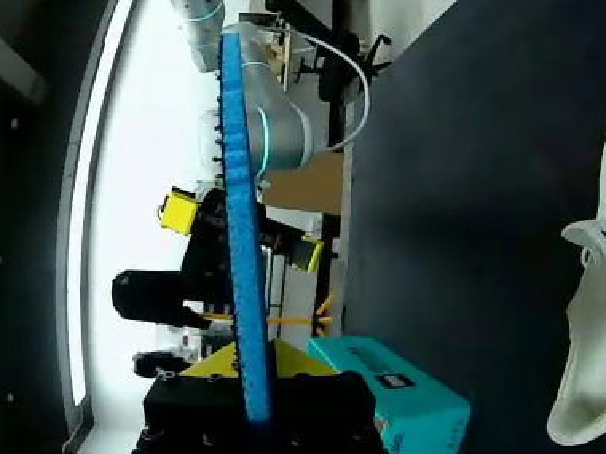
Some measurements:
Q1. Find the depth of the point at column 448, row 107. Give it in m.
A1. Approximately 0.543m.

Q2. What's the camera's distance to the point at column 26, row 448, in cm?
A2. Approximately 208.8cm.

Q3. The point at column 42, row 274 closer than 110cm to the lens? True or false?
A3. False.

